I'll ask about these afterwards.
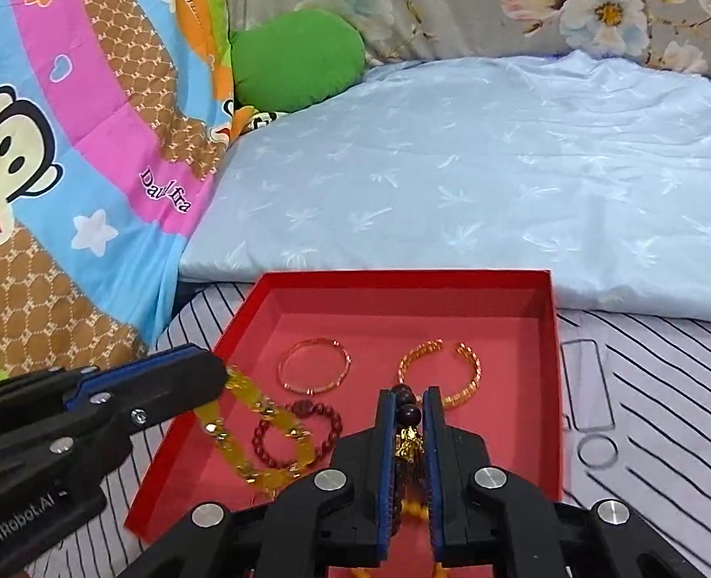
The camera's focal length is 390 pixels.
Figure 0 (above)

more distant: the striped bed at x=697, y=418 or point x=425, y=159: point x=425, y=159
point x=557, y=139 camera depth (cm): 44.7
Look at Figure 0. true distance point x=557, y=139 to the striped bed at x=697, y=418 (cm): 39.5
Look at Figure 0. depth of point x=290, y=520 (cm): 6.6
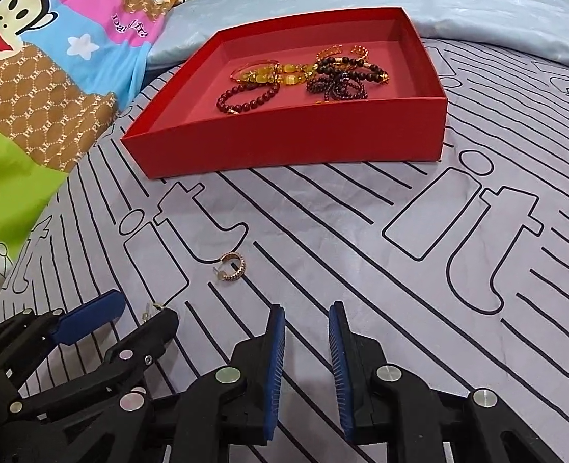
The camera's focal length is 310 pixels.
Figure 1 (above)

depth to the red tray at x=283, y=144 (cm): 20.7
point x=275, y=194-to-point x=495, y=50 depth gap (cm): 6.6
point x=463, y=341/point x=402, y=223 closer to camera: point x=463, y=341
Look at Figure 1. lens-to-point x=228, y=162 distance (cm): 23.0
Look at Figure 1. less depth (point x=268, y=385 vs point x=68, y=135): point x=268, y=385
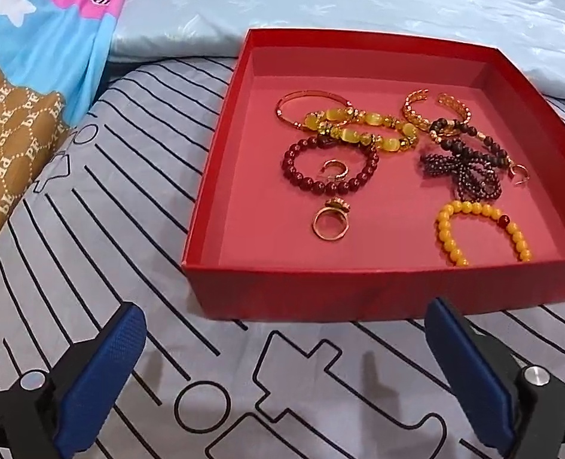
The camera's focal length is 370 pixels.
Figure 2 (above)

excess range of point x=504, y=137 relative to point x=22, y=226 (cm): 5.3
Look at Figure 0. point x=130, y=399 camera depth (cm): 10.2
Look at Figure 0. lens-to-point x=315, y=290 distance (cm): 33.7
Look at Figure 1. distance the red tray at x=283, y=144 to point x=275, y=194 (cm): 3.4
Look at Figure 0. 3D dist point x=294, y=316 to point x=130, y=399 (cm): 26.0
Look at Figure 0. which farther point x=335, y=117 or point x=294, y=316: point x=335, y=117
